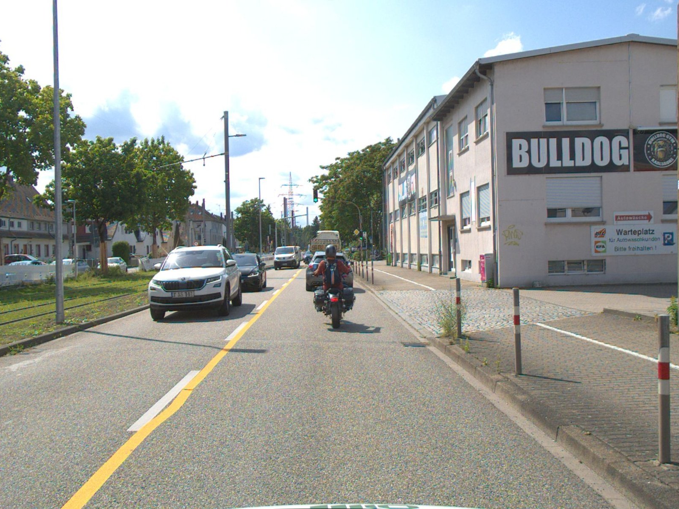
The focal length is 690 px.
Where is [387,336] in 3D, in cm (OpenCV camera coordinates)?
(89, 144, 1275)

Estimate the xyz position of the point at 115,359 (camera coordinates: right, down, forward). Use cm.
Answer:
(-336, 149, 1022)

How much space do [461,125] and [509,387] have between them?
23611 millimetres

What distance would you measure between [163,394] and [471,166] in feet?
72.8

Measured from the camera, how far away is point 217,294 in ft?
53.5

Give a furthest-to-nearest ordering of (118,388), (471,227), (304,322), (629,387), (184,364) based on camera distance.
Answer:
(471,227), (304,322), (184,364), (118,388), (629,387)

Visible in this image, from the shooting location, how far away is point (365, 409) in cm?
686

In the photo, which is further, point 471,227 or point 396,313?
point 471,227

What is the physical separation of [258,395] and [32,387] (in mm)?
2946

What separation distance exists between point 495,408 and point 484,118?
809 inches

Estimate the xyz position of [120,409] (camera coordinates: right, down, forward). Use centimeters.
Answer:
(-212, 143, 661)

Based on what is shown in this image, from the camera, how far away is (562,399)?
662cm

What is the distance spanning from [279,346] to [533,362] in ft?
13.6

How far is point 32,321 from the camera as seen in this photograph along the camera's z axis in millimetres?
17166

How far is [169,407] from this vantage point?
673 cm

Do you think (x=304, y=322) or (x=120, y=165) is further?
(x=120, y=165)

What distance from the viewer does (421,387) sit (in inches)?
316

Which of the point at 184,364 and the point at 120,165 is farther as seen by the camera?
the point at 120,165

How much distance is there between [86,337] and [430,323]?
704 centimetres

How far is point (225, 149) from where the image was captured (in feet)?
143

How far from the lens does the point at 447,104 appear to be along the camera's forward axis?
3014cm

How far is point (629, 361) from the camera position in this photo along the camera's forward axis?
28.1ft

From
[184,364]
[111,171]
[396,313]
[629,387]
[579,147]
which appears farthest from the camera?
[111,171]
